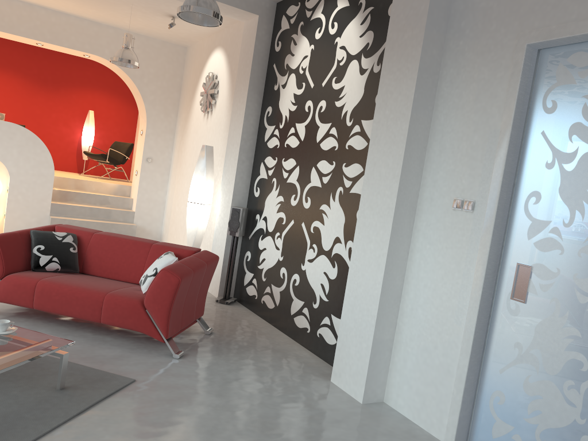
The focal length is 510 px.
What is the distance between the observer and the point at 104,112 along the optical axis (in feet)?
36.1

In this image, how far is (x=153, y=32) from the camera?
8053 mm

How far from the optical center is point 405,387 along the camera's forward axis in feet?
11.6

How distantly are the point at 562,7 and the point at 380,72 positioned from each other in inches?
60.2

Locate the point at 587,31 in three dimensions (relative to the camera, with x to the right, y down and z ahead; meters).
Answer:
(1.53, -0.98, 2.65)

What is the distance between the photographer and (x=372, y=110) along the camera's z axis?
13.7 ft

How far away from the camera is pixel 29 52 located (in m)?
10.2

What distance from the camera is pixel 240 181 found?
5.96 m

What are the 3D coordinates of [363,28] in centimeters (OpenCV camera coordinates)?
(60, -165, 438)

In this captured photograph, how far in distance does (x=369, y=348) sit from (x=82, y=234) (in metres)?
2.88

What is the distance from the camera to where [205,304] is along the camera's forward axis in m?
5.66

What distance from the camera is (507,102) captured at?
3.02 metres

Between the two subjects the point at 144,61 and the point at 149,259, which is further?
the point at 144,61

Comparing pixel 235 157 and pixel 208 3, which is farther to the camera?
pixel 235 157

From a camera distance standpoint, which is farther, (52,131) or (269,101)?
(52,131)

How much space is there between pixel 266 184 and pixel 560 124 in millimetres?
3349

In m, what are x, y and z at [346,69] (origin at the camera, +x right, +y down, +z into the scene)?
(0.47, -1.34, 4.54)

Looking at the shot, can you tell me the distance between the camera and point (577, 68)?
2791mm

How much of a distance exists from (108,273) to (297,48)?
9.68 feet

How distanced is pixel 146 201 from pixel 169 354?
16.9 feet

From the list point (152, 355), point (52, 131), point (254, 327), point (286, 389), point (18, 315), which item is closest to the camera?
point (286, 389)

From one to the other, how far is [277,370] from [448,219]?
5.82ft

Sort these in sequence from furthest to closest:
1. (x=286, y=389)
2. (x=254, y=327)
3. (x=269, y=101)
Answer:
(x=269, y=101) → (x=254, y=327) → (x=286, y=389)
